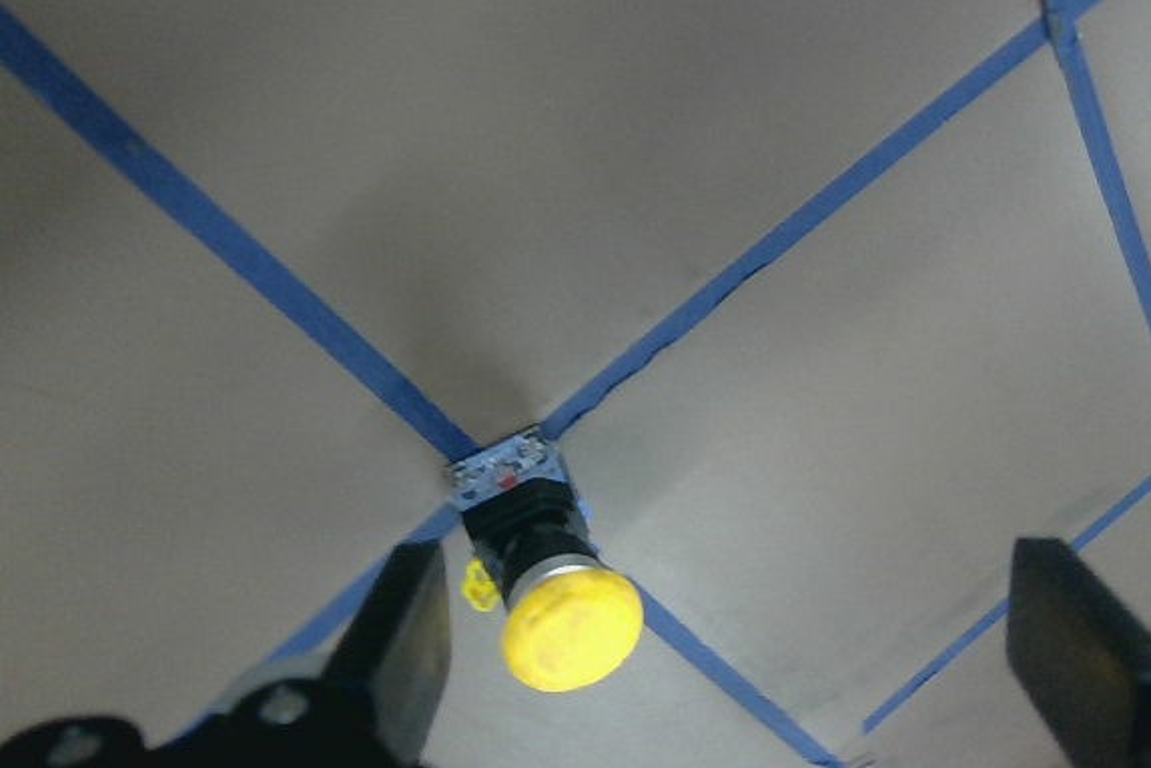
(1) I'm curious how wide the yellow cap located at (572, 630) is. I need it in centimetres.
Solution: 3.6 cm
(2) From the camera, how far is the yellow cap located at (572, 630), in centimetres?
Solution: 23.7 cm
